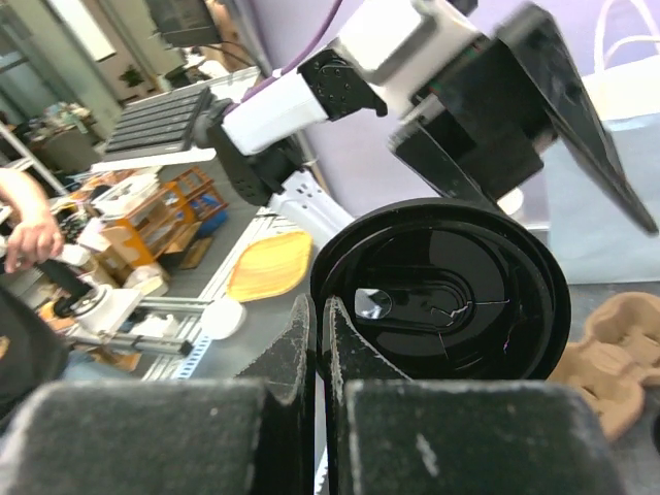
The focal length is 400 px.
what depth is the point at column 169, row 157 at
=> Depth: 73.0 centimetres.
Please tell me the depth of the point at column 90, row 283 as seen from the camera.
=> Roughly 95.3 centimetres from the viewpoint.
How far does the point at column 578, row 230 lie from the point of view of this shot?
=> About 55.0 centimetres from the camera.
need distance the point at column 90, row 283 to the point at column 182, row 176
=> Looks like 202.2 centimetres.
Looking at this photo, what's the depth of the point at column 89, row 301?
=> Its depth is about 92.3 centimetres.
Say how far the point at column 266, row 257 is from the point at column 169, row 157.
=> It's about 32.1 centimetres.
